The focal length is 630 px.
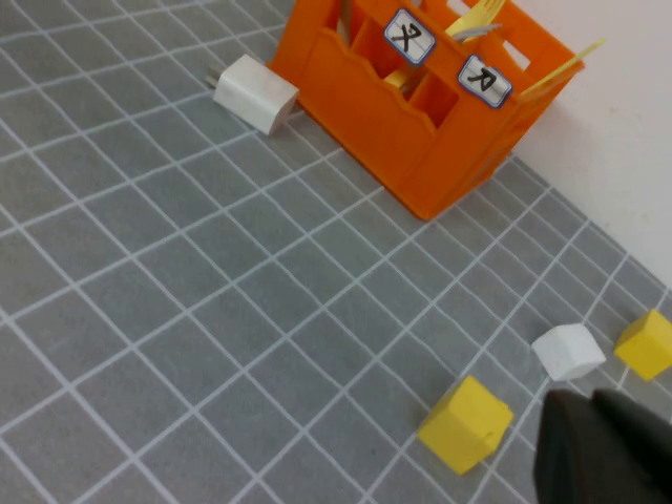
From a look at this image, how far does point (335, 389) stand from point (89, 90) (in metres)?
0.26

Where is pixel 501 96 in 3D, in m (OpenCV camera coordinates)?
(0.112, -0.114, 0.428)

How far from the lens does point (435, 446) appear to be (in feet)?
1.21

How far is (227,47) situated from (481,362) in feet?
1.08

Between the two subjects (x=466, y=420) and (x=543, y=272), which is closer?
(x=466, y=420)

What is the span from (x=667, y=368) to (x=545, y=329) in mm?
119

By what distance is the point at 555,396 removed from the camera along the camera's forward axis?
0.11 m

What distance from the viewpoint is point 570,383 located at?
1.515ft

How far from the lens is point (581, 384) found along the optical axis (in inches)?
18.32

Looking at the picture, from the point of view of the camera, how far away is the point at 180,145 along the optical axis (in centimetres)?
44.2

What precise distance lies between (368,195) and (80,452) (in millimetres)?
286

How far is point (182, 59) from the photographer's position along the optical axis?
501 mm

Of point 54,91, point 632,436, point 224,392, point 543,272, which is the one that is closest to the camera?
point 632,436

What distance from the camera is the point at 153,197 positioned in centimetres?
40.3

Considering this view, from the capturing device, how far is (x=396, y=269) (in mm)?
458

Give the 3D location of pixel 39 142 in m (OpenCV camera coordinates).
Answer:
(-0.180, -0.076, 0.392)

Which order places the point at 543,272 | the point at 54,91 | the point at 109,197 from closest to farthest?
the point at 109,197, the point at 54,91, the point at 543,272

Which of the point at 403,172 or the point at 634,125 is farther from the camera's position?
the point at 634,125

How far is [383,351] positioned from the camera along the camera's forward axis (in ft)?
1.33

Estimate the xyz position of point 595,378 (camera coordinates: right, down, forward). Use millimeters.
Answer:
(195, 83, 477)

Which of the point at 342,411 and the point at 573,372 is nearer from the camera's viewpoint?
the point at 342,411

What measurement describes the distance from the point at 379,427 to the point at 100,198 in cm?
21.5

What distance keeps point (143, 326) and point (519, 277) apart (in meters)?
0.30
